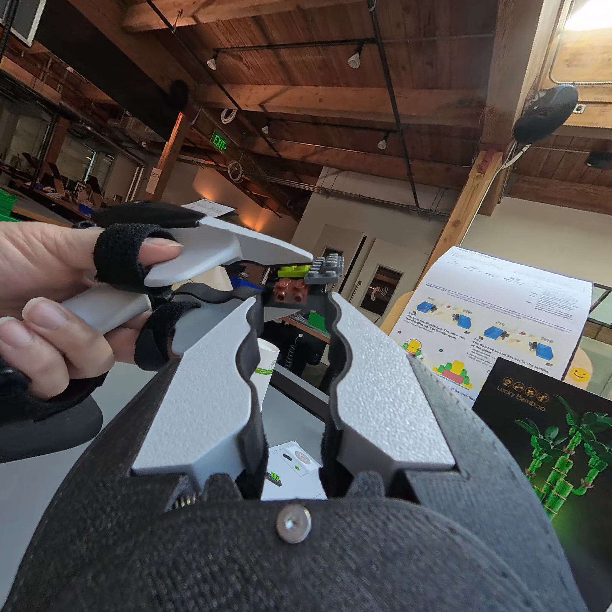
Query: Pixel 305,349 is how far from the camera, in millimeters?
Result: ~2154 millimeters
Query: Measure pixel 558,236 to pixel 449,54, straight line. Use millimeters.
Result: ~2361 millimeters
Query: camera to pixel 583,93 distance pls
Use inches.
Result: ~101.7 inches
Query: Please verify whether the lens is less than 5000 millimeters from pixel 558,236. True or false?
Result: true
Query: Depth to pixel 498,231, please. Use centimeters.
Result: ~385.8 centimeters
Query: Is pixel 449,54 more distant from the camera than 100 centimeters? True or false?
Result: true
